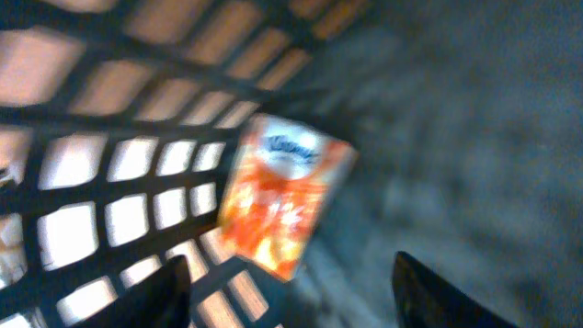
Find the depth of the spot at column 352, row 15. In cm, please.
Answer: 14.2 centimeters
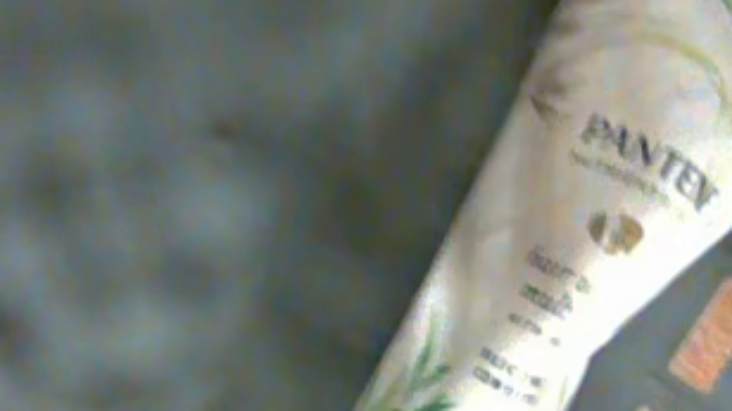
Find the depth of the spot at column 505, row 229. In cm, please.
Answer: 15.8 centimeters
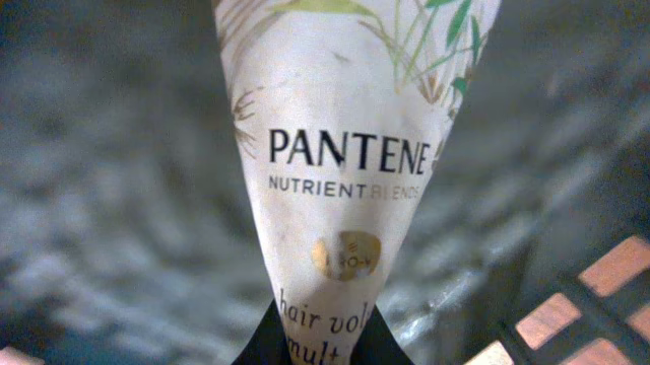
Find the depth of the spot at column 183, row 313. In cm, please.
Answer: 16.6 centimeters
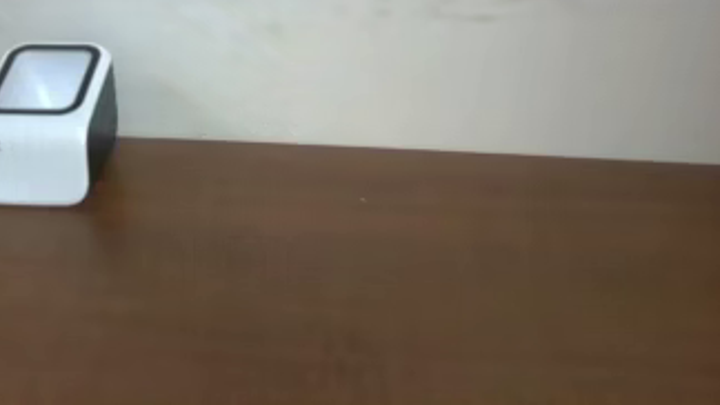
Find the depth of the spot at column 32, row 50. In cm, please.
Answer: 55.3 centimeters
